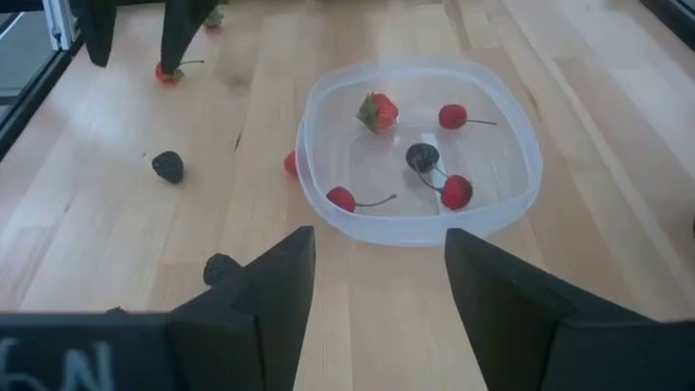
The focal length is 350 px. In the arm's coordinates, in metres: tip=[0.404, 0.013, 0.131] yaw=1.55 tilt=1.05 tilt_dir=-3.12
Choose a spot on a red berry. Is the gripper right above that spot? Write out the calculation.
Red berry: pixel (457, 191)
Going straight down, the gripper lands at: (378, 367)
Error right in the picture ≈ 0.064 m
Error up in the picture ≈ 0.116 m
Picture right, in the arm's axes = (cos(yaw), sin(yaw)) = (cos(1.55), sin(1.55)) = (0.021, 1.000)
Picture up, in the arm's axes = (-sin(yaw), cos(yaw)) = (-1.000, 0.021)
Move = error right × picture right + error up × picture up = 0.064 × (0.021, 1.000) + 0.116 × (-1.000, 0.021) = (-0.115, 0.066) m
New position = tip + move = (0.404, 0.013) + (-0.115, 0.066) = (0.289, 0.079) m
Distance to move = √((-0.115)² + 0.066²) = 0.133 m
Lined up (within 0.02 m)? 0.133 ≥ 0.02, so no
